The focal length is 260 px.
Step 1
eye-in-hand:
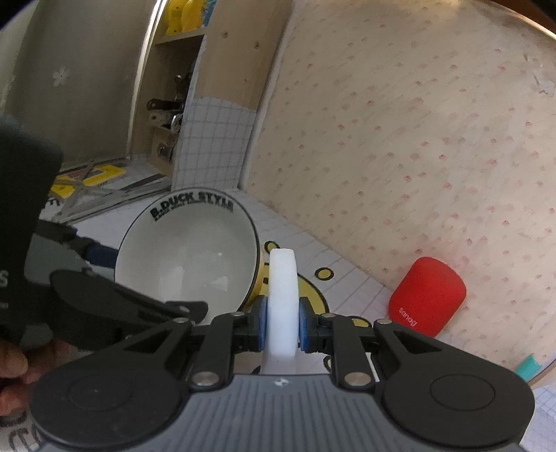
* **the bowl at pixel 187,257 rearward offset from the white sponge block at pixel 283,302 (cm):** 8.9
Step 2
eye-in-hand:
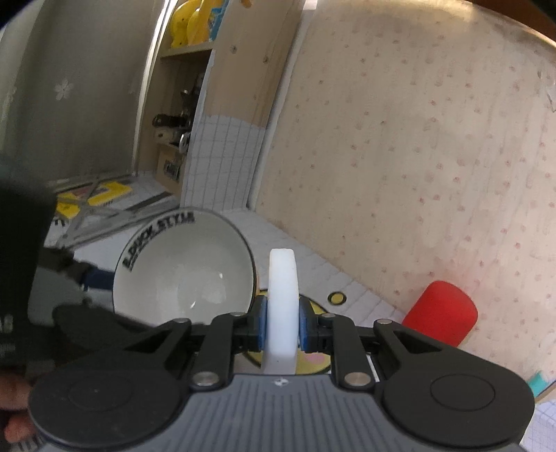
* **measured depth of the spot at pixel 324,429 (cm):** 3.9
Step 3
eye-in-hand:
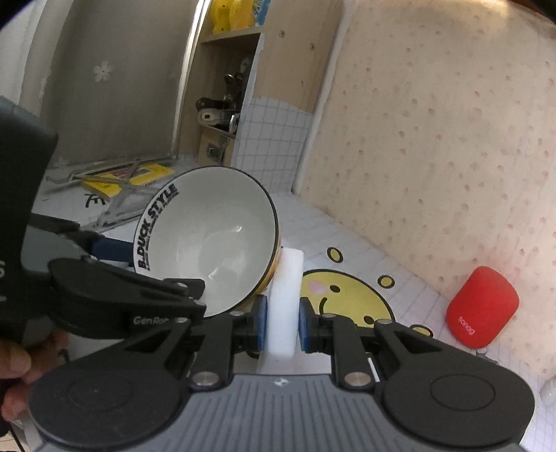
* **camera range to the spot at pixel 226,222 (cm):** 20.9
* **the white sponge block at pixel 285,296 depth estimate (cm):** 13.4
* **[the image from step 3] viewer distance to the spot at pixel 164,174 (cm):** 39.8
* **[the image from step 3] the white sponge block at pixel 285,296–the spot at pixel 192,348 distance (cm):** 6.4
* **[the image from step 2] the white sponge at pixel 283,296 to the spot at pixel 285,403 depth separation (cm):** 8.3
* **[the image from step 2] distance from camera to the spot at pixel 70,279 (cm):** 12.3
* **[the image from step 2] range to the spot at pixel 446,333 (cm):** 22.6
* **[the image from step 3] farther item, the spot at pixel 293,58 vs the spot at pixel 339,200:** spot at pixel 339,200
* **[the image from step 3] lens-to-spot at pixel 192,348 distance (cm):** 7.9
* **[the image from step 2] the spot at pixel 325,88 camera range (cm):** 32.5
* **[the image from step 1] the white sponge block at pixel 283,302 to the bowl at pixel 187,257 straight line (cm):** 12.3
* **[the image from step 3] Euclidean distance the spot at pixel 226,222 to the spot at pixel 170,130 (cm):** 40.5
